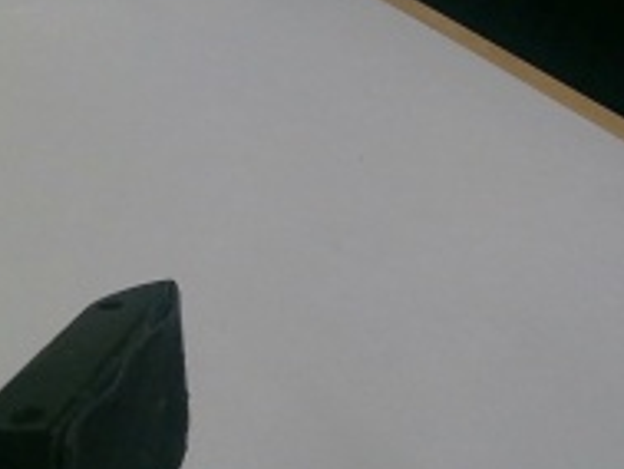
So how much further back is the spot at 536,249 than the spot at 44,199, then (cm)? 5.9 centimetres
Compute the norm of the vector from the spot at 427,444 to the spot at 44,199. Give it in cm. 14.7 centimetres
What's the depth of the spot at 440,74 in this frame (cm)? 43.0 centimetres
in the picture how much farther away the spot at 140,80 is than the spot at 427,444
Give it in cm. 12.0 centimetres
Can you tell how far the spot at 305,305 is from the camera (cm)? 23.8 centimetres
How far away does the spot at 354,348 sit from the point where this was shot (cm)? 22.9 centimetres
